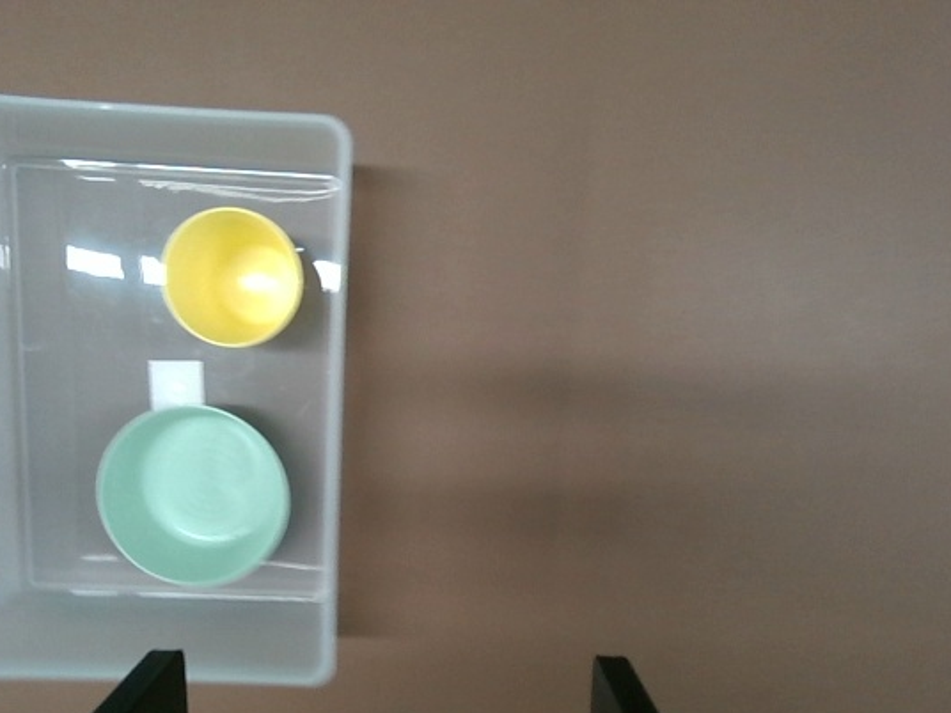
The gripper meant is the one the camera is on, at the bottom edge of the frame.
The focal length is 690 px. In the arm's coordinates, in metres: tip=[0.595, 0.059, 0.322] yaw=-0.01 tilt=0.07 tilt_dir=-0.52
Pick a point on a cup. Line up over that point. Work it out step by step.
Cup: pixel (194, 495)
Where the gripper would land: (393, 464)
Error right in the image ≈ -0.141 m
Error up in the image ≈ -0.018 m
Image right, in the arm's axes = (cos(yaw), sin(yaw)) = (cos(-0.01), sin(-0.01)) = (1.000, -0.010)
Image up, in the arm's axes = (-sin(yaw), cos(yaw)) = (0.010, 1.000)
Move = error right × image right + error up × image up = -0.141 × (1.000, -0.010) + (-0.018) × (0.010, 1.000) = (-0.141, -0.017) m
Goal = tip + move = (0.595, 0.059) + (-0.141, -0.017) = (0.454, 0.042) m
Length of the move = √((-0.141)² + (-0.017)²) = 0.142 m
Lined up before the move (within 0.02 m)? 0.142 ≥ 0.02, so no
